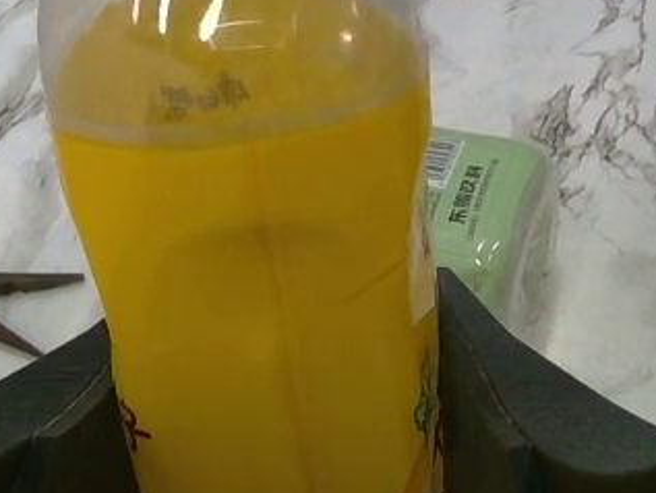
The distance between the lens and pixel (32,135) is 46.6 cm.
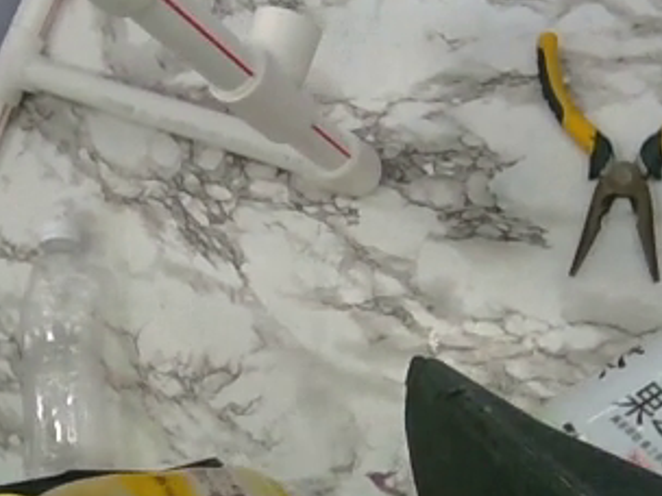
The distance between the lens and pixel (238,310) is 60.0 cm.
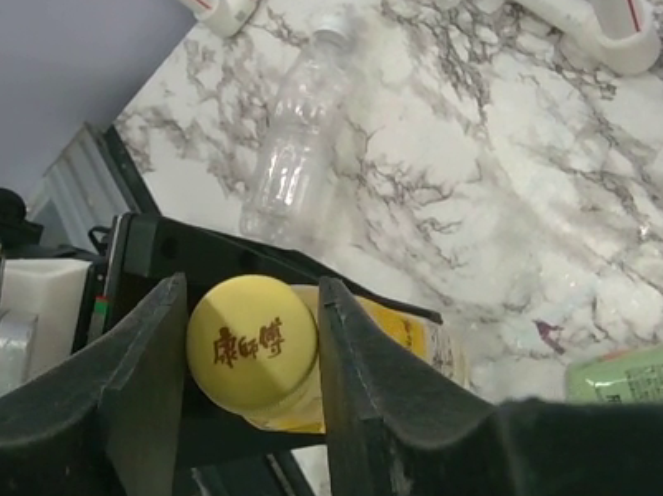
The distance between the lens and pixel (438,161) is 51.8 cm.
